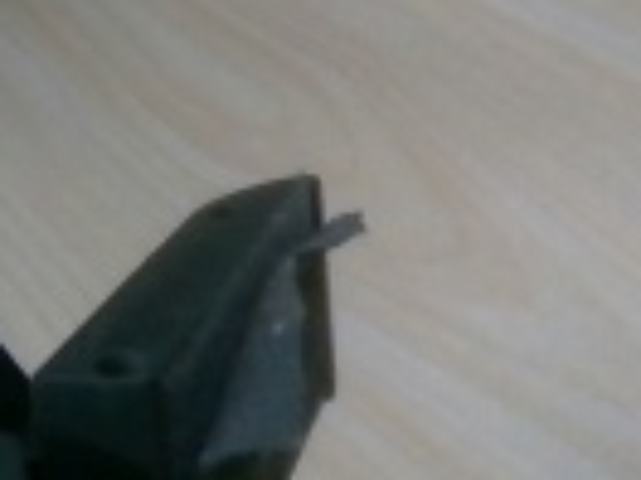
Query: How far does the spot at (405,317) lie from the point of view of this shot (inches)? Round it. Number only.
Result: 7
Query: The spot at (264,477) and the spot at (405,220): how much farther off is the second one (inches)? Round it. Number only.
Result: 4
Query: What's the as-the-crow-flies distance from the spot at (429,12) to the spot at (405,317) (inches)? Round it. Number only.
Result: 3
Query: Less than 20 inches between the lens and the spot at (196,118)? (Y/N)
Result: Y
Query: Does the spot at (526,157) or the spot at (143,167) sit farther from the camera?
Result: spot at (143,167)
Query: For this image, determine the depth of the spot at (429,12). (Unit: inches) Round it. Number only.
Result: 9
